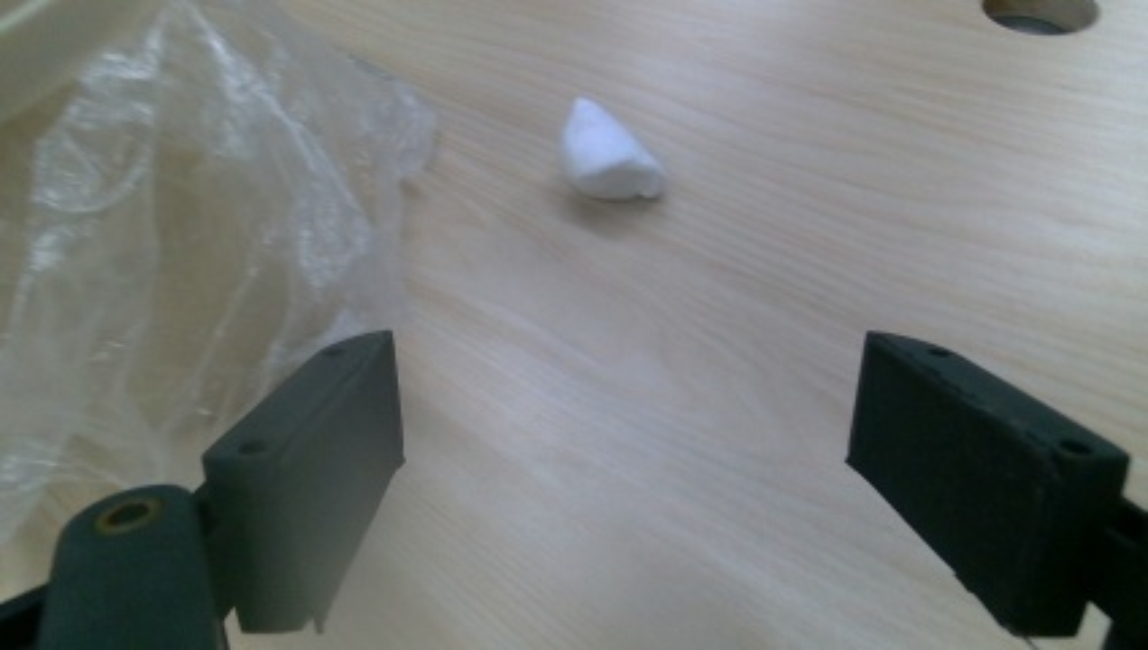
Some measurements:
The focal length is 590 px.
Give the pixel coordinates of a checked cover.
Can't see any checked cover

How wide is the white wad from the gripper's point of view? Measure in cm.
3.0

